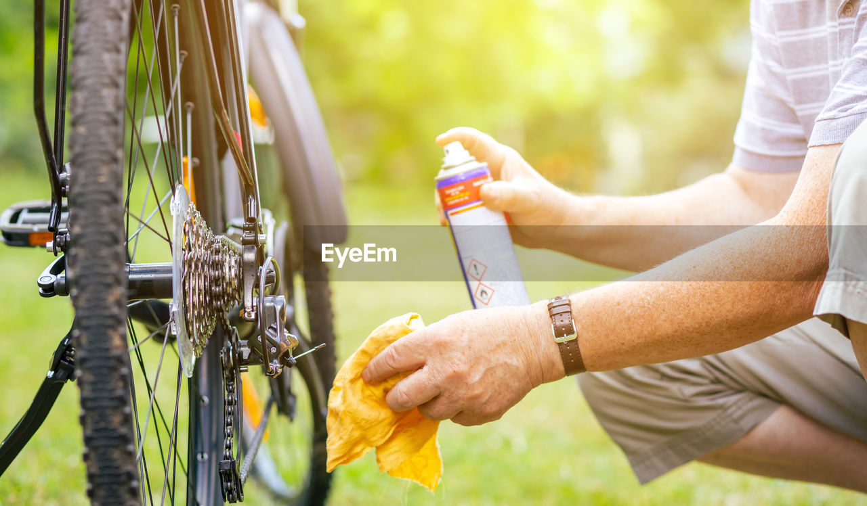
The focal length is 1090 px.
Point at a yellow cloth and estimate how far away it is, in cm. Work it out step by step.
Position in the image: (377, 419)
Endpoints: (362, 346), (399, 477)
Span in pixels = √((399 - 362)² + (477 - 346)²) = 136 px
Physical span ≈ 12.0 cm
Distance = focal length · physical span / span in pixels = 1090 · 12.0 / 136 = 96.2 cm
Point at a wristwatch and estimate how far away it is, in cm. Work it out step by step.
Position in the image: (565, 335)
Endpoints: (556, 296), (575, 373)
Span in pixels = √((575 - 556)² + (373 - 296)²) = 79 px
Physical span ≈ 6.9 cm
Distance = focal length · physical span / span in pixels = 1090 · 6.9 / 79 = 95.2 cm
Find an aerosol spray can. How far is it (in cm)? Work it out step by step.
Position in the image: (479, 232)
Endpoints: (448, 144), (504, 305)
Span in pixels = √((504 - 448)² + (305 - 144)²) = 170 px
Physical span ≈ 16.7 cm
Distance = focal length · physical span / span in pixels = 1090 · 16.7 / 170 = 107.1 cm
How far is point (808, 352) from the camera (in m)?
1.146
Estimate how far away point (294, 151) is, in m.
1.372
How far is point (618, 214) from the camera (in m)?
1.229
